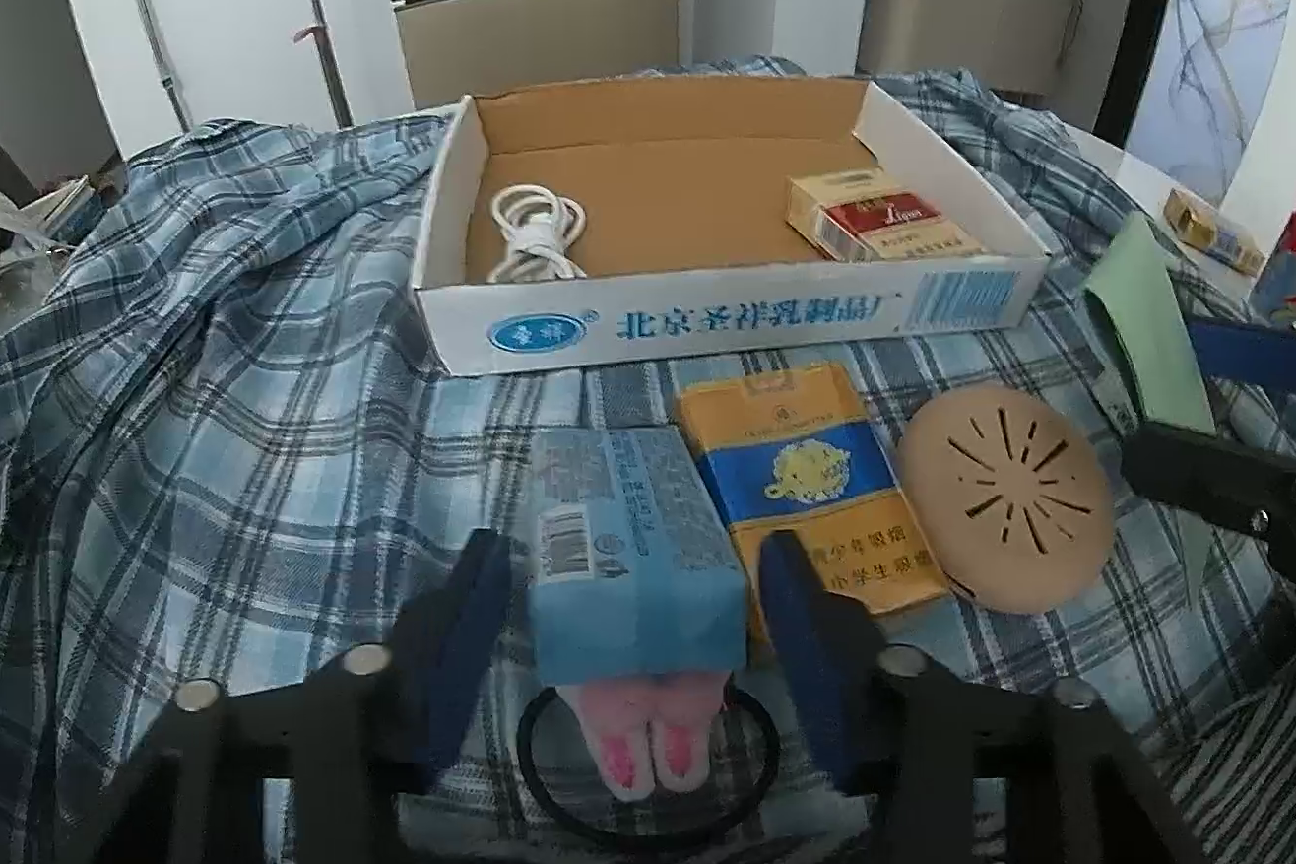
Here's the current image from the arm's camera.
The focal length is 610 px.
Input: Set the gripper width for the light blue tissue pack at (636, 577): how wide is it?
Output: 4.0 centimeters.
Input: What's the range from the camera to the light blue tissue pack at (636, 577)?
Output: 10.8 centimeters.
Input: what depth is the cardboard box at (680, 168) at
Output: 31.0 centimeters.
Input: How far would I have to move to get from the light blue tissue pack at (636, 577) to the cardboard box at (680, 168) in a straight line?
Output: 25.4 centimeters.
